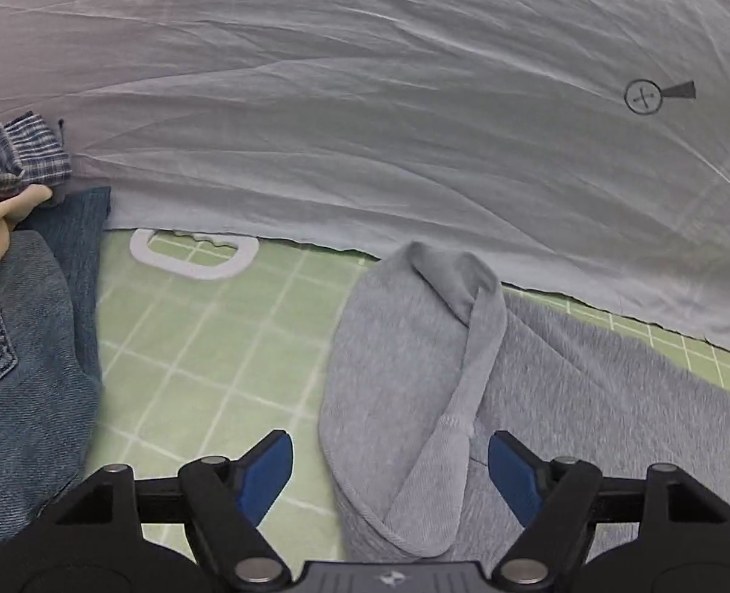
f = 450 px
If you measured from the camera, would the surface at (596, 221) or the surface at (665, 61) be closer?
=> the surface at (665, 61)
If you measured from the camera, would the surface at (64, 122) or the surface at (35, 423) be closer?
=> the surface at (35, 423)
If you measured from the camera, would the surface at (257, 316) or the surface at (407, 448) be closer?
=> the surface at (407, 448)
Calculate the distance from the surface at (407, 448) to the surface at (35, 423). Measure in cm.
=> 19 centimeters
So how far away from us is the surface at (343, 332) in this picture? Measure in cm.
=> 27 centimeters
I want to know how far the surface at (64, 122) is from the surface at (665, 61). Measure in cm.
=> 43 centimeters
Say how far the surface at (596, 221) is from the surface at (257, 316). Measure in cm.
=> 24 centimeters
